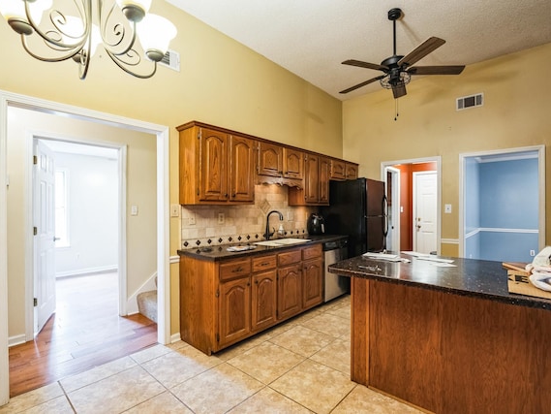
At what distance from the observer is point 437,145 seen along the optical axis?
415 cm

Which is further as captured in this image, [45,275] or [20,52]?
[45,275]

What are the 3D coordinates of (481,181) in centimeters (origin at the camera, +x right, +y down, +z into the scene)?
(471, -57, 617)

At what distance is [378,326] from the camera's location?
1965 millimetres

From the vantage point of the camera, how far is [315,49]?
3592 millimetres

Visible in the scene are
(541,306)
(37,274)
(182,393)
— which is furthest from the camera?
(37,274)

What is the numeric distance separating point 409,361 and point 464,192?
3022 millimetres

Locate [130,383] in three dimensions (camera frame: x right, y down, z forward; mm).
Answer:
(-1102, 1345, 2195)

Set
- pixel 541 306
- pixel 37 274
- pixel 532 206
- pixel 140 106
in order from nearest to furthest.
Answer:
pixel 541 306 < pixel 140 106 < pixel 37 274 < pixel 532 206

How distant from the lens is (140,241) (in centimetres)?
380

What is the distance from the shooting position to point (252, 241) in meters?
3.57

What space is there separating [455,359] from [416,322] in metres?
0.28

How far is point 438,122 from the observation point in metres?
4.14

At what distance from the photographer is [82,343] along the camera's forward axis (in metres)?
2.89

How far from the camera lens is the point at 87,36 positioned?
4.67 feet

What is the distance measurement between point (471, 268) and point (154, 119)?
2.96 meters

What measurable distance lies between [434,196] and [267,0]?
496cm

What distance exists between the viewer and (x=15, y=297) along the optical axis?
2.89m

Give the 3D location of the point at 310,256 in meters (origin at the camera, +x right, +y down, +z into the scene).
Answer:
(0.44, 0.62, 3.49)

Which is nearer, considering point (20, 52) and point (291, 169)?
point (20, 52)

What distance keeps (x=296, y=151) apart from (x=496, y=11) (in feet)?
8.39

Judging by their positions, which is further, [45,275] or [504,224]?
[504,224]

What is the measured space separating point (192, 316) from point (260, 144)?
6.45 feet
